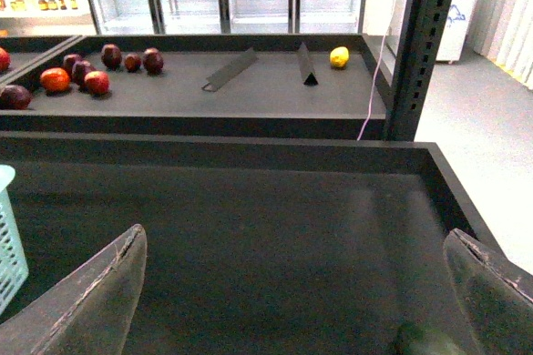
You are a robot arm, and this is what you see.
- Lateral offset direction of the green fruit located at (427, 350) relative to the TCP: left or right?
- right
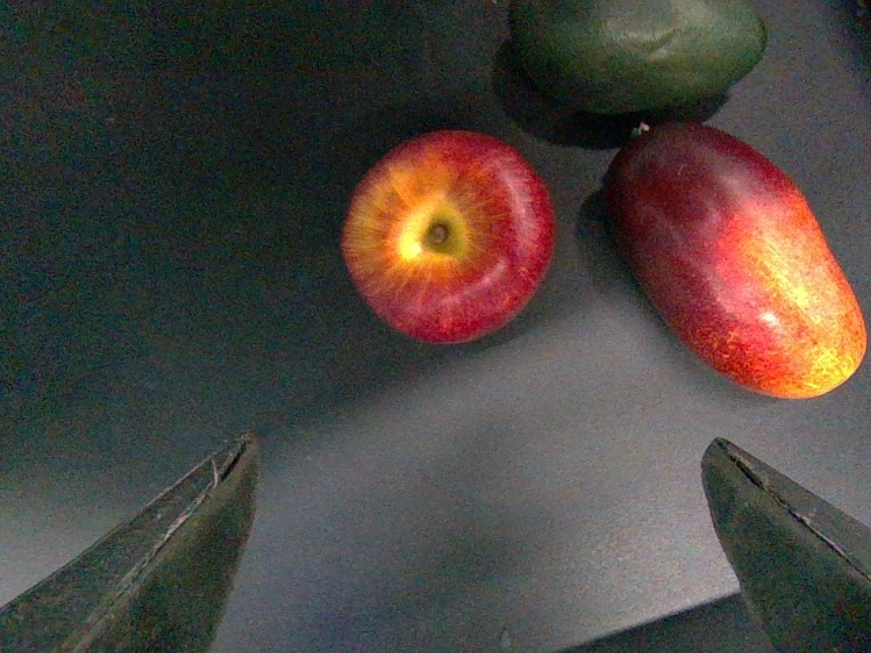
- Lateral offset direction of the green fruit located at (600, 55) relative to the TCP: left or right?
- right
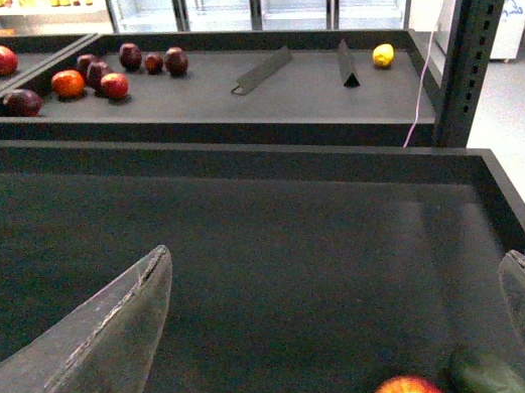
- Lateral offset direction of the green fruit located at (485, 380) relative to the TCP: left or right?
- right
